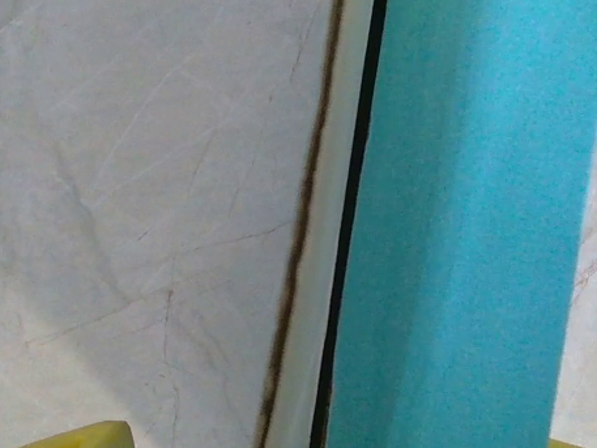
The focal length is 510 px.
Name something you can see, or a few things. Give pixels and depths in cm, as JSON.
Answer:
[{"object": "box", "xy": [467, 269], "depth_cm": 5.4}]

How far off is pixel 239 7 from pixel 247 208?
7.3cm

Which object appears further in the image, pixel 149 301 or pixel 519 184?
pixel 149 301

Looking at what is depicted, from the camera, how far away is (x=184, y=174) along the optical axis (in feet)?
0.621

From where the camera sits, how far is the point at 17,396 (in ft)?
0.611

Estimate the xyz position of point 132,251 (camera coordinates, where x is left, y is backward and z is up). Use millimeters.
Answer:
(61, -188, -10)

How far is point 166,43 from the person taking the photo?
0.625 feet

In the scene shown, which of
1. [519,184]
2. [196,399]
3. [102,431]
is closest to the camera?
[519,184]

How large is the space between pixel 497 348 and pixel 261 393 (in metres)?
0.146

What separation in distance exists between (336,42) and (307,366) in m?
0.119

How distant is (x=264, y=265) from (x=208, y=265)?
0.068 feet

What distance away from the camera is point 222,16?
191 millimetres

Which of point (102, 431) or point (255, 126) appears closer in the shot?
point (102, 431)

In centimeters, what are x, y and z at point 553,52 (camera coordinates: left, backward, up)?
(-2.8, -5.8, 1.9)

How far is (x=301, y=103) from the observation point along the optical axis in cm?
19.0

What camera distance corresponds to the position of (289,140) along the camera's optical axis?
190 millimetres

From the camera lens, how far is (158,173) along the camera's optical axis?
0.621ft

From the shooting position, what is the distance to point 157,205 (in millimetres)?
189
